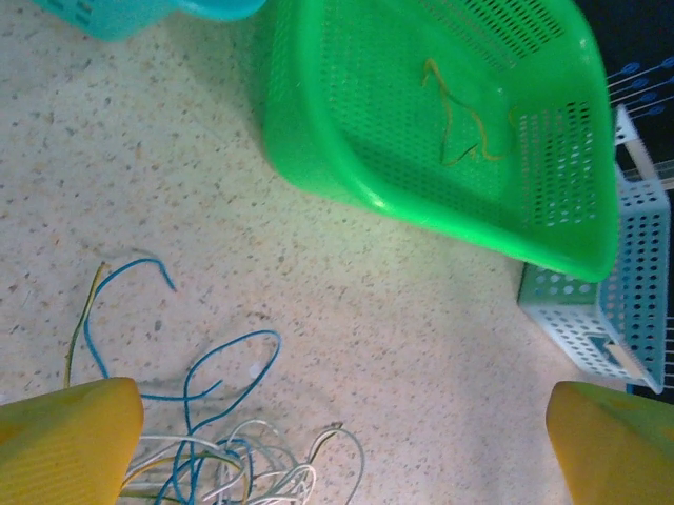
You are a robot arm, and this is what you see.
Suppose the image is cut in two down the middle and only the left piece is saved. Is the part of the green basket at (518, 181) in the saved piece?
no
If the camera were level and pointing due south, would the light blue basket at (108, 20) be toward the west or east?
east
